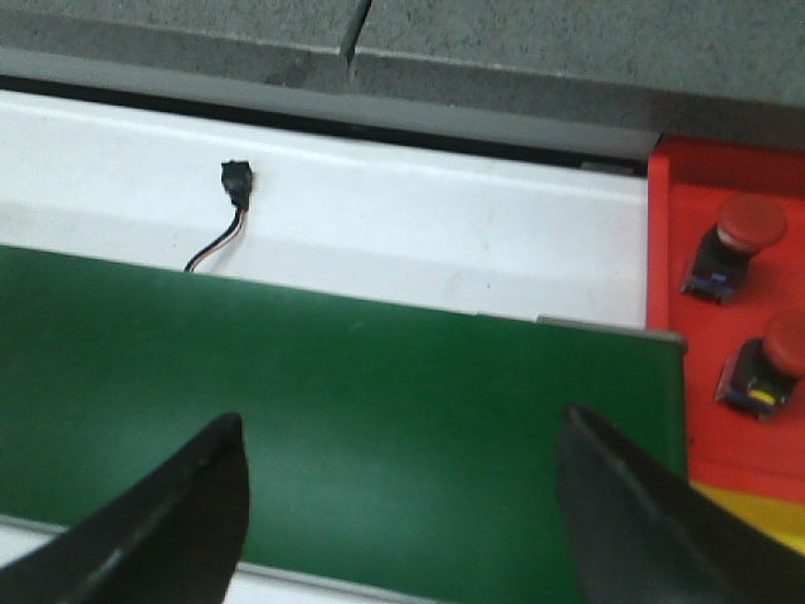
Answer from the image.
Counting everything to the gripper's right as seen by the camera, is the red-capped button at pixel column 784, row 332 one of the things counted?
Yes

Suppose the image were accidentally flipped left-to-right. On which side of centre would the red tray at pixel column 738, row 452 then be, right or left?
Left

If I add a logo on one half, which half keeps it off the red tray at pixel column 738, row 452, right or left?
Left

